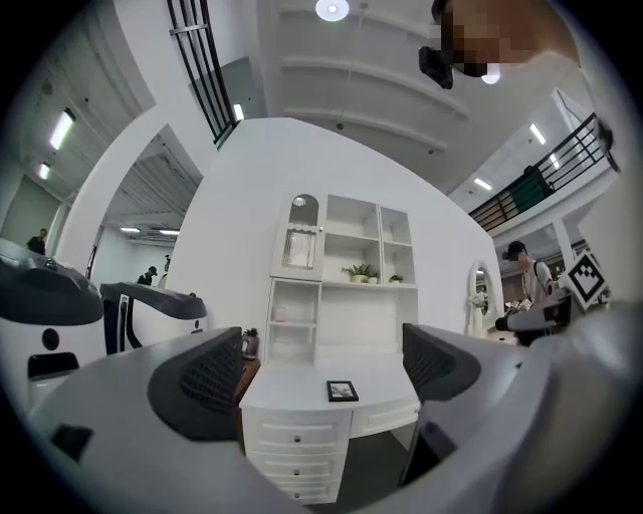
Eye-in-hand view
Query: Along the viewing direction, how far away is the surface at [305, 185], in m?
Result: 1.437 m
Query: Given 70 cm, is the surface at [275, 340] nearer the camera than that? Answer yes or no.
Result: No
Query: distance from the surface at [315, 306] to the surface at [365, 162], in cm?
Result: 174.4 cm
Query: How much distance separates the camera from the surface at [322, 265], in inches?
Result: 34.7 in
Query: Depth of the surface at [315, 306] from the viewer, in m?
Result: 0.906 m
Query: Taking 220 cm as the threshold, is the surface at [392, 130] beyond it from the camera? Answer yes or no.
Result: Yes
